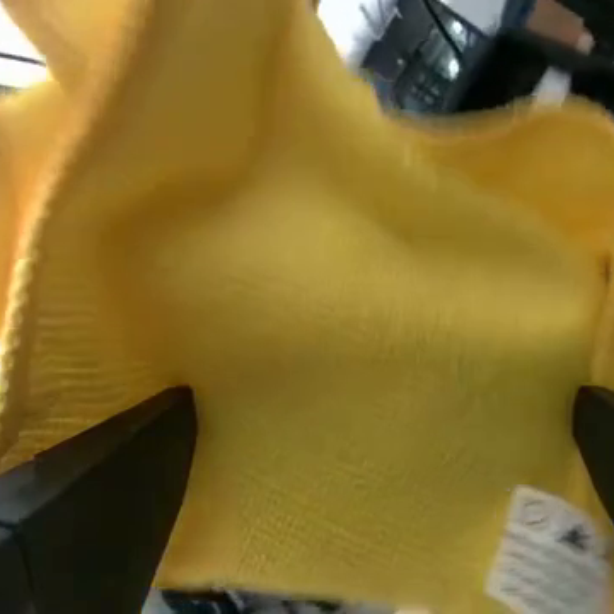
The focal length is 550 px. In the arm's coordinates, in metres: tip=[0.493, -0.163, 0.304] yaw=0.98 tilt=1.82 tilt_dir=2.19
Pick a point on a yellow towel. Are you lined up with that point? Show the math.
Yellow towel: at (290, 249)
Spot straight below the gripper: (525, 498)
Offset right in the picture ≈ 0.012 m, ignoring height (the point only appears left of the landing spot because of the viewpoint)
Offset up in the picture ≈ -0.010 m, ignoring height (the point only appears above the landing spot because of the viewpoint)
Picture right, in the arm's axes = (cos(yaw), sin(yaw)) = (cos(0.98), sin(0.98)) = (0.557, 0.830)
Picture up, in the arm's axes = (-sin(yaw), cos(yaw)) = (-0.830, 0.557)
Move = offset right × picture right + offset up × picture up = 0.012 × (0.557, 0.830) + (-0.010) × (-0.830, 0.557) = (0.015, 0.004) m
New position = tip + move = (0.493, -0.163) + (0.015, 0.004) = (0.508, -0.159) m
Length of the move = √(0.015² + 0.004²) = 0.016 m
Lined up (within 0.02 m)? 0.016 < 0.02, so yes
